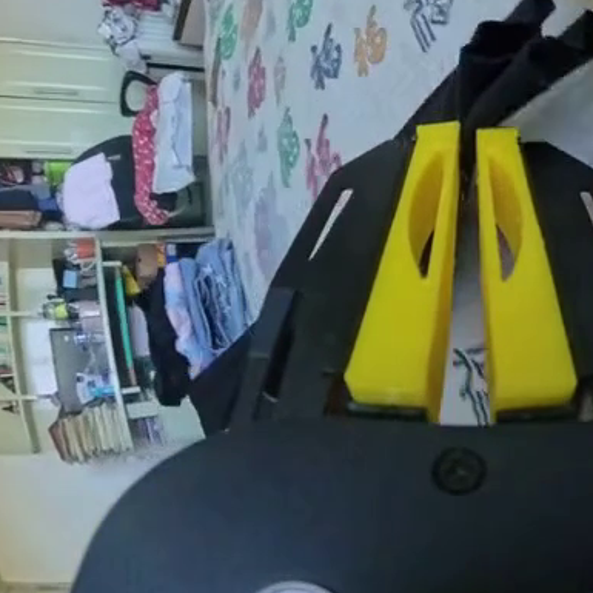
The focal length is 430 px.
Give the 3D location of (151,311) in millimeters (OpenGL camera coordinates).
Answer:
(-307, -45, -957)

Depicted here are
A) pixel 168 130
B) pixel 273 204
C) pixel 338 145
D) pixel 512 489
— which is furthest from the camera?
pixel 168 130

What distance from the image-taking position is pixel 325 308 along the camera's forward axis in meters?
0.080

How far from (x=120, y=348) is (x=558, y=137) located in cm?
265.8

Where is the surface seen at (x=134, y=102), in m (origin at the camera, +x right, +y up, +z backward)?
(-0.822, 0.829, -1.951)

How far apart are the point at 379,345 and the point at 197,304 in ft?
2.972

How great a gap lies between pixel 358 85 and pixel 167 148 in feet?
4.642

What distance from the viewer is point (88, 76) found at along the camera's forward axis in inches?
101.28

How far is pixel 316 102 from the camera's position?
1.631 feet

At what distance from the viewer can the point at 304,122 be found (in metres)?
0.539

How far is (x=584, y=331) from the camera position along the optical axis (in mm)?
61

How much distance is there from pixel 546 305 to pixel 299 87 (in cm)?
55.0

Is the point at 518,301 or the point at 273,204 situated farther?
the point at 273,204

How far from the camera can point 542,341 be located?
63 mm

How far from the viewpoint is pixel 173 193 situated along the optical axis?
1.765 m

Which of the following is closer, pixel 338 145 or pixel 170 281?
pixel 338 145

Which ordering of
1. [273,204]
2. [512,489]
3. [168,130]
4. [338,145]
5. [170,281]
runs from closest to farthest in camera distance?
[512,489]
[338,145]
[273,204]
[170,281]
[168,130]

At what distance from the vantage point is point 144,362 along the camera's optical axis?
8.640 feet

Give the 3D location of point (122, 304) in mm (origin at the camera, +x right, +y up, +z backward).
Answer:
(-1022, -95, -2624)

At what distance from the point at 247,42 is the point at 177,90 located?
0.988m

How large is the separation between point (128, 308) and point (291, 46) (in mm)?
2407

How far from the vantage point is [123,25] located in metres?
1.920

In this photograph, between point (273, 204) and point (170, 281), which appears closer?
point (273, 204)
